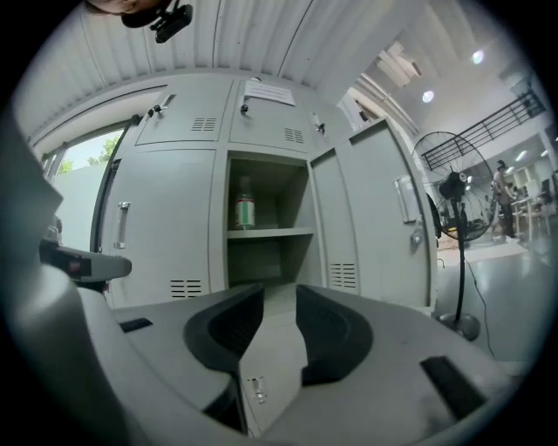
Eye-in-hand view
the open locker seen at <265, 253>-the bottle seen at <244, 208> closer to camera - the bottle
estimated depth of the spot at <189, 140> - 287 mm
more distant of the spot at <239, 142> / the door seen at <371, 217> - the spot at <239, 142>
camera range to the spot at <315, 245> - 395 mm
the spot at <175, 166> distance from viewpoint - 263 mm
nearer item, the spot at <274, 293> vs the spot at <203, 198> - the spot at <203, 198>
distance from camera to the spot at <363, 258> - 255 mm
